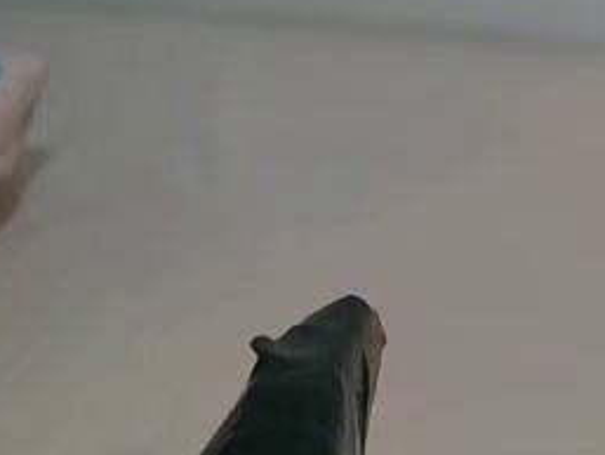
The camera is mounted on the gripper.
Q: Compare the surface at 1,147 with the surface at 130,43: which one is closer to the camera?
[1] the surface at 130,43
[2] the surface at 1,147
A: [2] the surface at 1,147
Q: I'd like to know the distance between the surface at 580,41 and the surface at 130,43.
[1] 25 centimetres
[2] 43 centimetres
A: [2] 43 centimetres
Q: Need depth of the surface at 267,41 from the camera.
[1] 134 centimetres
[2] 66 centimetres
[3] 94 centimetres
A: [3] 94 centimetres
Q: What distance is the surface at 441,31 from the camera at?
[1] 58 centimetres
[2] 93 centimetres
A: [2] 93 centimetres
